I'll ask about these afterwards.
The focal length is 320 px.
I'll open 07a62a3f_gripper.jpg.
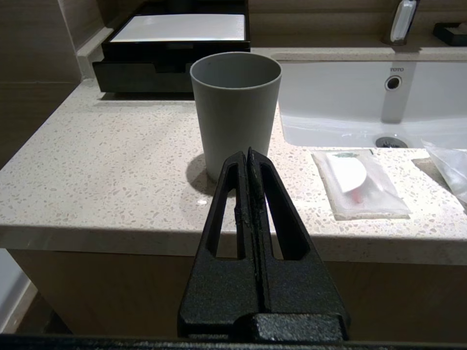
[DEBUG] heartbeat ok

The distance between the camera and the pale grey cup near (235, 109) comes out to 0.244 m.
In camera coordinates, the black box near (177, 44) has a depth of 0.446 m.
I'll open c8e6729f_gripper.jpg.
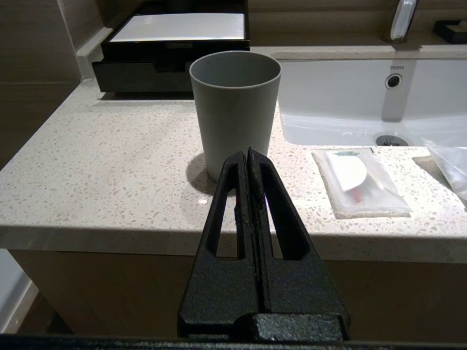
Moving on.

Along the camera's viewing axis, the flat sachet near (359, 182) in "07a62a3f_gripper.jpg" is 0.308 m out.
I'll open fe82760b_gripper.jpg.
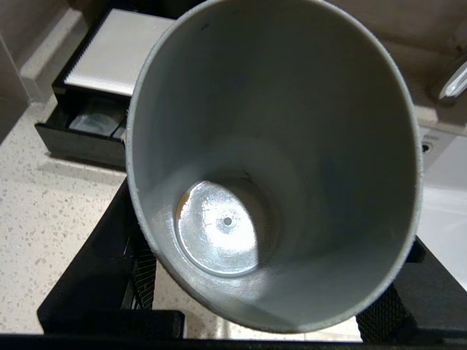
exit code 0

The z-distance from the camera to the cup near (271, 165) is 0.122 m.
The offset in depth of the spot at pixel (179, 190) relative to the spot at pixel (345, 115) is 0.033 m.
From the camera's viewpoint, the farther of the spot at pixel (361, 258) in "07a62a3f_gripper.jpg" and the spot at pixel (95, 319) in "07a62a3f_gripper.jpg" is the spot at pixel (95, 319) in "07a62a3f_gripper.jpg".
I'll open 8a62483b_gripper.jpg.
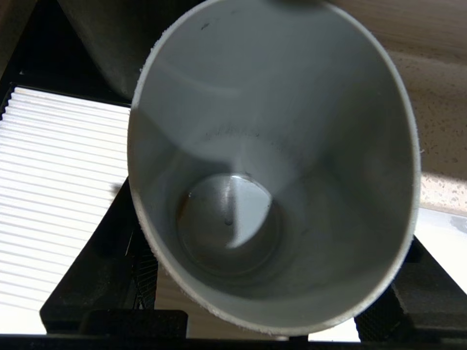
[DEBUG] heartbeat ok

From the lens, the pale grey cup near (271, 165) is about 0.111 m away.
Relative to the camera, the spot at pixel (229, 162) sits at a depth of 0.117 m.
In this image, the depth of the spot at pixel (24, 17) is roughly 0.252 m.
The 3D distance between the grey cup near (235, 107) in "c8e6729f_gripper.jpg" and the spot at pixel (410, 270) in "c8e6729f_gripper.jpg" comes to 0.230 m.
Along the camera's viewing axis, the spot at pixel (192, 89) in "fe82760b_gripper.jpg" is 0.085 m out.
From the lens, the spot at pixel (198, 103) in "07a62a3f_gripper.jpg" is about 0.261 m away.
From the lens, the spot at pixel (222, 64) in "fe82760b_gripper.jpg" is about 0.085 m away.
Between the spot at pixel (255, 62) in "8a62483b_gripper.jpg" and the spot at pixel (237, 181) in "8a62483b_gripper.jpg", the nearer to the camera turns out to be the spot at pixel (255, 62) in "8a62483b_gripper.jpg".
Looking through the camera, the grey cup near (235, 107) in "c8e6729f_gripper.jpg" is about 0.243 m away.
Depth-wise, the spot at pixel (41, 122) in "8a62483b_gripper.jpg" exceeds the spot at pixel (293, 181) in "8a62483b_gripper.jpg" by 0.083 m.
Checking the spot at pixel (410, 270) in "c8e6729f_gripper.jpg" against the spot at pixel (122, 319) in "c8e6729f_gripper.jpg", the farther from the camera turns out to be the spot at pixel (122, 319) in "c8e6729f_gripper.jpg".
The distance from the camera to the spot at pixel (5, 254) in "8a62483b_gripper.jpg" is 0.164 m.
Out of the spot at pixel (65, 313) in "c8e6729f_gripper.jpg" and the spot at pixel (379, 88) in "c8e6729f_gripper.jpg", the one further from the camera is the spot at pixel (379, 88) in "c8e6729f_gripper.jpg".
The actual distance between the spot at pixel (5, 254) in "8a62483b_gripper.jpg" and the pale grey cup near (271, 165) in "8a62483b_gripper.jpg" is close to 0.154 m.
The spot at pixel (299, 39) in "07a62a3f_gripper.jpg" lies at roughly 0.640 m from the camera.
